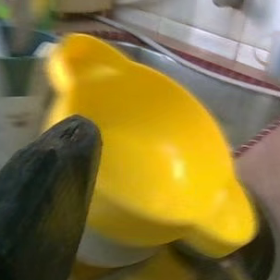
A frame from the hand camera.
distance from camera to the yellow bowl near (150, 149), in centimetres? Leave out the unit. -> 24.0
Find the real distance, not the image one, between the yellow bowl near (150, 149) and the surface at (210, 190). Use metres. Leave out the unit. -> 0.048
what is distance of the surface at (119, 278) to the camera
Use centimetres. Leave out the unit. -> 21.1
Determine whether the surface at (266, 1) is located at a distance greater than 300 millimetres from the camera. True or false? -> True.
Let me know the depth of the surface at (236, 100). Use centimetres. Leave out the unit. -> 58.7
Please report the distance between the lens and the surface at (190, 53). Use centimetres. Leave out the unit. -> 66.9
